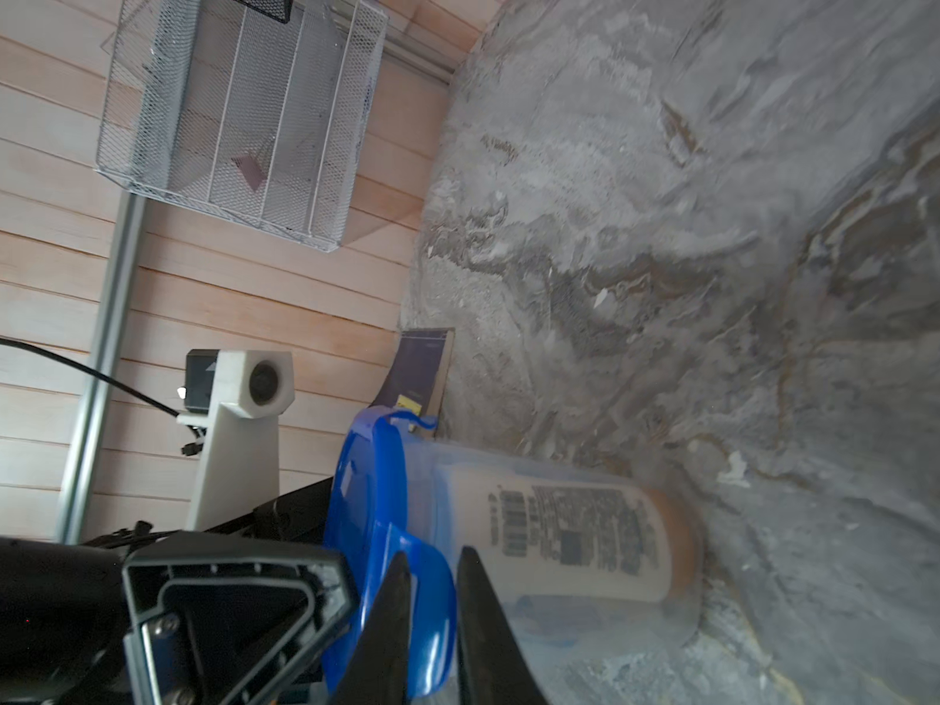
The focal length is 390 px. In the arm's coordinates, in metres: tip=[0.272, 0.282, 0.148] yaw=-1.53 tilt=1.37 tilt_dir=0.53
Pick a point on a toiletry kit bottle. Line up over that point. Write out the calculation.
Toiletry kit bottle: pixel (567, 530)
Going straight down, the gripper lands at: (781, 593)
Offset right in the image ≈ -0.017 m
Offset up in the image ≈ 0.016 m
Image right, in the arm's axes = (cos(yaw), sin(yaw)) = (cos(-1.53), sin(-1.53)) = (0.041, -0.999)
Image up, in the arm's axes = (-sin(yaw), cos(yaw)) = (0.999, 0.041)
Move = offset right · image right + offset up · image up = -0.017 · (0.041, -0.999) + 0.016 · (0.999, 0.041) = (0.015, 0.018) m
Target = tip + move = (0.272, 0.282) + (0.015, 0.018) = (0.287, 0.300) m
Distance to move = √(0.015² + 0.018²) = 0.023 m
Already lined up (within 0.02 m)? 0.023 ≥ 0.02, so no
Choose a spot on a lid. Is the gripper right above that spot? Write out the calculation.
Lid: pixel (433, 604)
Going straight down, the gripper lands at: (781, 593)
Offset right in the image ≈ -0.006 m
Offset up in the image ≈ -0.007 m
Image right, in the arm's axes = (cos(yaw), sin(yaw)) = (cos(-1.53), sin(-1.53)) = (0.041, -0.999)
Image up, in the arm's axes = (-sin(yaw), cos(yaw)) = (0.999, 0.041)
Move = offset right · image right + offset up · image up = -0.006 · (0.041, -0.999) + (-0.007) · (0.999, 0.041) = (-0.007, 0.006) m
Target = tip + move = (0.272, 0.282) + (-0.007, 0.006) = (0.265, 0.288) m
Distance to move = √((-0.007)² + 0.006²) = 0.009 m
Lined up (within 0.02 m)? 0.009 < 0.02, so yes
